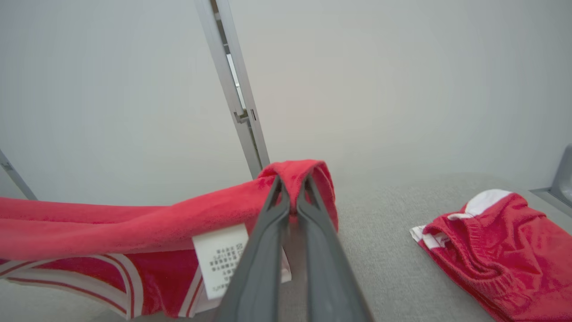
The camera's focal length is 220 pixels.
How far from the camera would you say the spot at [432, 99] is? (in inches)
approx. 23.9 in
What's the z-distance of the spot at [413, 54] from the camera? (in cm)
approx. 56.5 cm
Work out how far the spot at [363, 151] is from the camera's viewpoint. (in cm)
approx. 69.1 cm
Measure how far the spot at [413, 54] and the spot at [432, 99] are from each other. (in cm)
approx. 13.9 cm
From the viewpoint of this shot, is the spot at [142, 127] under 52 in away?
yes
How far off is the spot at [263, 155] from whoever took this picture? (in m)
approx. 0.728 m
